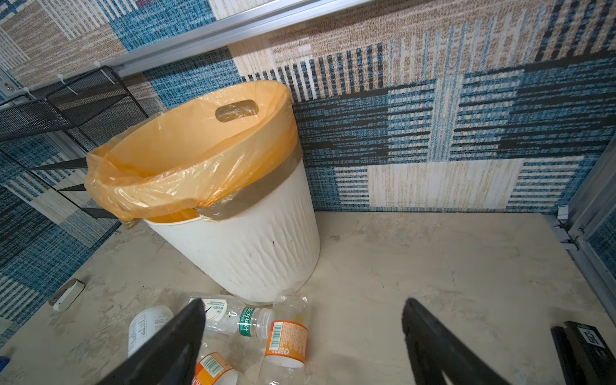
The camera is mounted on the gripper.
Q1. Give the horizontal offset in the image from the fingertips to the white ribbed bin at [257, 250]. [inches]
A1. My estimate is 2.4 inches left.

Q2. Give the horizontal offset in the image from the fingertips to the bottle at [283, 371]. [inches]
A2. My estimate is 1.2 inches left.

Q3. Please tell me the depth of the white ribbed bin as seen from the camera. [inches]
A3. Roughly 11.8 inches.

Q4. How much reach is still needed along the approach axis to get level with the bottle at [283, 371]? [inches]
A4. It's 4.5 inches.

Q5. Homework: given the wrist camera view, must the robot's hand move up or down to point directly at the bottle at [283, 371]?
A5. Shift down, then it points at the bottle at [283, 371].

